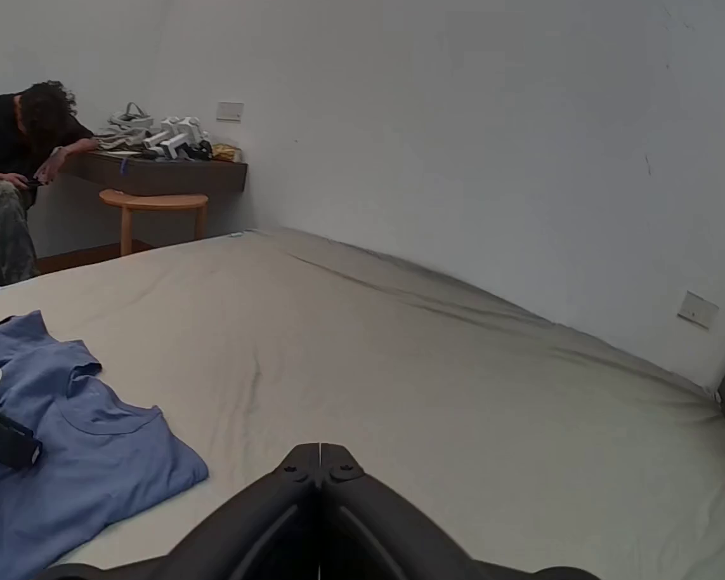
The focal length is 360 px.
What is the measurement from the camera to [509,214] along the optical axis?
1208mm

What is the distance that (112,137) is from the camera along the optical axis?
55.88 inches

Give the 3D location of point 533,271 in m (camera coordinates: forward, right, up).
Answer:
(1.216, 0.618, 0.068)

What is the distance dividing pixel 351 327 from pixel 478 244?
687 millimetres

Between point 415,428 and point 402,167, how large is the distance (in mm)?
1040

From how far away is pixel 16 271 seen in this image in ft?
2.930

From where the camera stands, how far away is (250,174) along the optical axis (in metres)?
1.624

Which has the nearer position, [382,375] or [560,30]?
[382,375]

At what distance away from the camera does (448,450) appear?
514mm

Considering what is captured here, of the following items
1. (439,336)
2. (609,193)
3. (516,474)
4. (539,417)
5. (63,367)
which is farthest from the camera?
(609,193)

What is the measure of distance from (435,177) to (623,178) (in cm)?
69.2

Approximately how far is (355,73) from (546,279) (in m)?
1.083

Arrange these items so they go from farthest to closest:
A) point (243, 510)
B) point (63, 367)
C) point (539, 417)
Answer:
point (539, 417) → point (63, 367) → point (243, 510)

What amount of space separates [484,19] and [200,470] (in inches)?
60.46

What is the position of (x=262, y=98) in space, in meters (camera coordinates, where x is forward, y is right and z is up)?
(1.492, -0.451, 0.907)

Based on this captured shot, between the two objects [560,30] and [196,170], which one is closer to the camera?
[560,30]

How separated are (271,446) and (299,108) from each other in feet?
4.662

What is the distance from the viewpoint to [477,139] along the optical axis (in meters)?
1.188

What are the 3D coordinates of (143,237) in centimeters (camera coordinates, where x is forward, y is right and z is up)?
(175.9, -122.8, 30.3)

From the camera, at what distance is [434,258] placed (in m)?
1.360

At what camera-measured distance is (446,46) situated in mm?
1133

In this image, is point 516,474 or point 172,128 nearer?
point 516,474

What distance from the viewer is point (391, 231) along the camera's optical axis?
1.409 m
